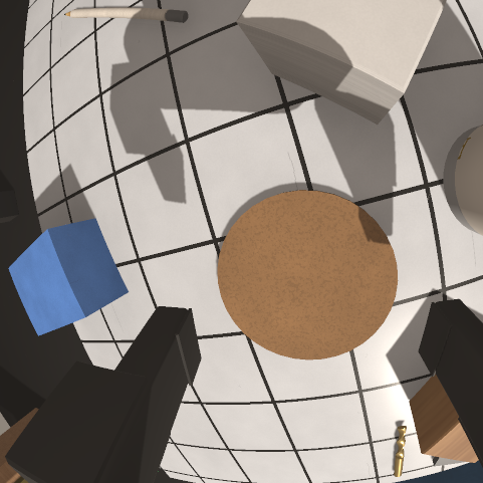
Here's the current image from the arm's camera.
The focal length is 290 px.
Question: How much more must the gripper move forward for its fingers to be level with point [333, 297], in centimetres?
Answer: 4.5 centimetres

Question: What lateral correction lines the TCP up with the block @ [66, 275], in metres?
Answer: Left 0.131 metres

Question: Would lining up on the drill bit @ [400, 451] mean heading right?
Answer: Yes

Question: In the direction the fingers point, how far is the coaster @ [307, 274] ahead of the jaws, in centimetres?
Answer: 4.9 centimetres

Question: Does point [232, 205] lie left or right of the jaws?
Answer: Left

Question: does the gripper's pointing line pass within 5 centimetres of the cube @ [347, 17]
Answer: No

